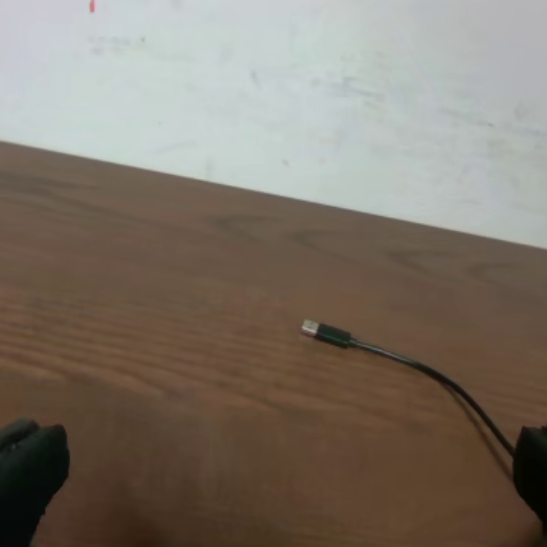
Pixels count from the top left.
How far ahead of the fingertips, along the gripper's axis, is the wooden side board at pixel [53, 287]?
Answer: 263 millimeters
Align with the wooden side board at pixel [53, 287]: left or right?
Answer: Left
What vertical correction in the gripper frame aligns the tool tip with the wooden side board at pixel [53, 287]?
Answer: 103 millimeters down
